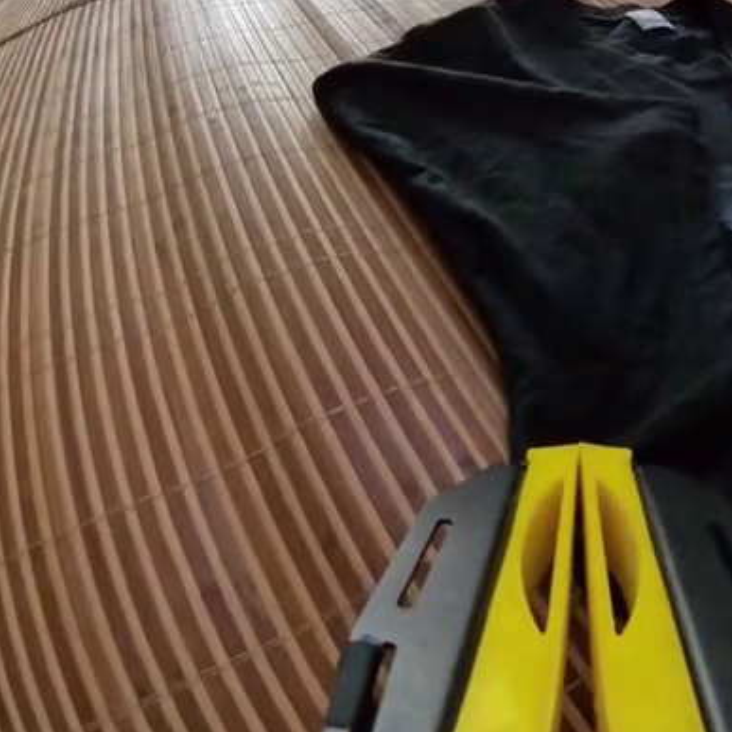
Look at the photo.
[request] Depth estimate for the spot at pixel 717,403, please.
Options: 43.2 cm | 160.1 cm | 83.2 cm
[reply] 43.2 cm
[request] Depth estimate for the spot at pixel 541,129, please.
Options: 131.5 cm | 244.8 cm | 70.7 cm
[reply] 70.7 cm
[request] Depth estimate for the spot at pixel 594,339, please.
Options: 49.9 cm | 93.0 cm
[reply] 49.9 cm
[request] Depth estimate for the spot at pixel 135,615, please.
Options: 82.1 cm | 40.5 cm | 20.0 cm
[reply] 40.5 cm
[request] Depth estimate for the spot at pixel 409,42, please.
Options: 83.6 cm | 58.8 cm
[reply] 83.6 cm
[request] Depth estimate for the spot at pixel 386,386, please.
Options: 96.6 cm | 49.9 cm
[reply] 49.9 cm
